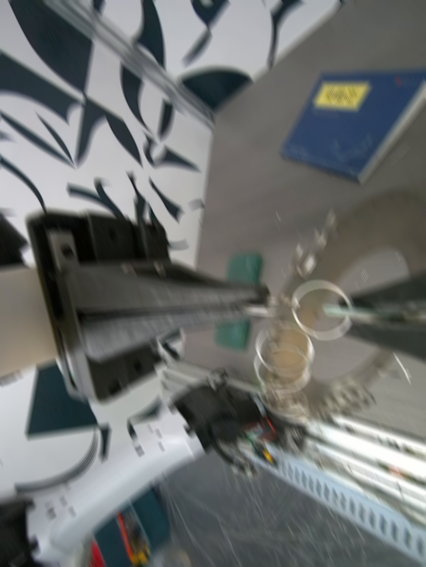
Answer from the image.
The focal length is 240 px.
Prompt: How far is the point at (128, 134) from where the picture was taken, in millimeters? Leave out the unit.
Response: 662

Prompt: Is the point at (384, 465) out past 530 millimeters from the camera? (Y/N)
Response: N

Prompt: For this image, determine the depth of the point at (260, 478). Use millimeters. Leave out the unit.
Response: 369

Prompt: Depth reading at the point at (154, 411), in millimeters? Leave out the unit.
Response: 630

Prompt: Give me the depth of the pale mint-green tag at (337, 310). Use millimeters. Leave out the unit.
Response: 86

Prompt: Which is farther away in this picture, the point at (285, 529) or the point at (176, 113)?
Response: point at (176, 113)

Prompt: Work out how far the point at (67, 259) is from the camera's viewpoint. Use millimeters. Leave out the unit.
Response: 125

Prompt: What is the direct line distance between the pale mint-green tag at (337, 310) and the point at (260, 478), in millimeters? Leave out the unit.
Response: 437

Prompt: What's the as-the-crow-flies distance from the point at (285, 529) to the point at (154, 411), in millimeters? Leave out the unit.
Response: 408

